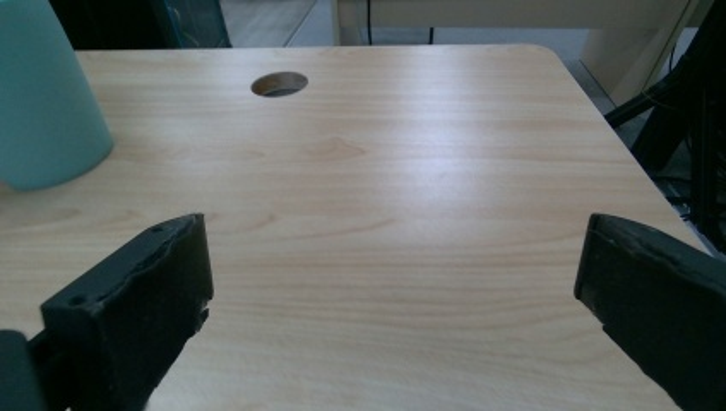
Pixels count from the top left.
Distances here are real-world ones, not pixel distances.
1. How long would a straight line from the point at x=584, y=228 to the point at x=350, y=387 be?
About 14.1 cm.
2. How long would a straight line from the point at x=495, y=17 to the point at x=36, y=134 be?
About 139.7 cm.
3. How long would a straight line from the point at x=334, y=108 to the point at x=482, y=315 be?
About 19.3 cm.
